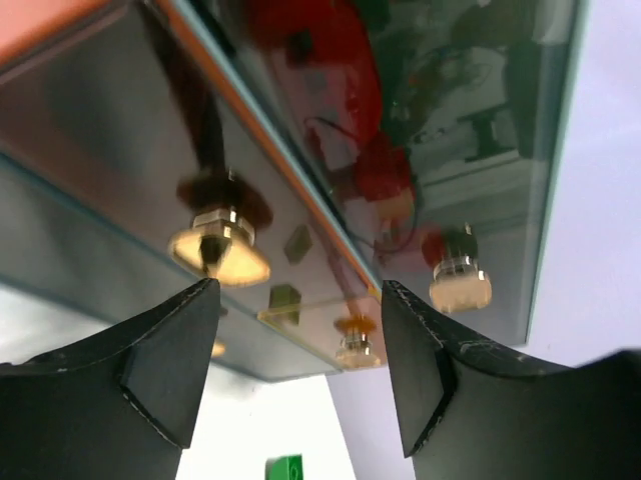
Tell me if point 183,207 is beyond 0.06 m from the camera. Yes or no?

Yes

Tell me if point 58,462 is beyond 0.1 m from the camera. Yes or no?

No

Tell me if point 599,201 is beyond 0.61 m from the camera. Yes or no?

No

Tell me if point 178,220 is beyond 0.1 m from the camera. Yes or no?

Yes

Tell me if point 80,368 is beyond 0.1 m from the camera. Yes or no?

No

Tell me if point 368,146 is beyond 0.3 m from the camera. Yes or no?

No

